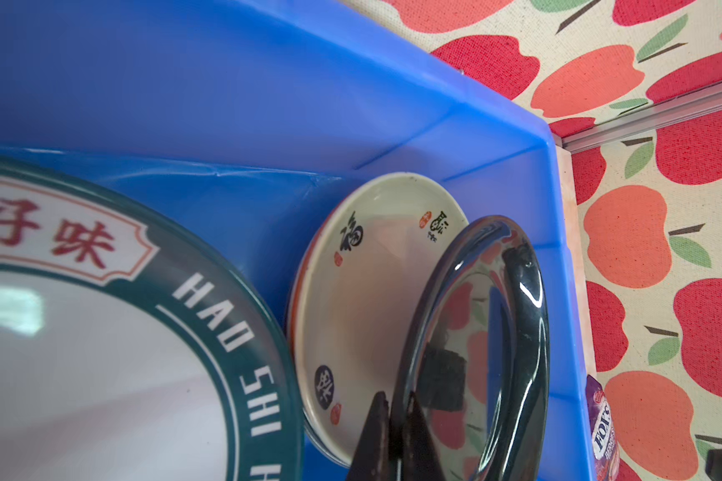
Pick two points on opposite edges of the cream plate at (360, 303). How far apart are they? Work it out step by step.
True span ≈ 12.6 cm
Edge pixels: (307, 420), (415, 174)
Apparent span = √((415 - 307)² + (420 - 174)²) = 269 px
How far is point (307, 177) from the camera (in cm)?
16.4
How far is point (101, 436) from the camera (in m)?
0.085
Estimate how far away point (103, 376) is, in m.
0.086
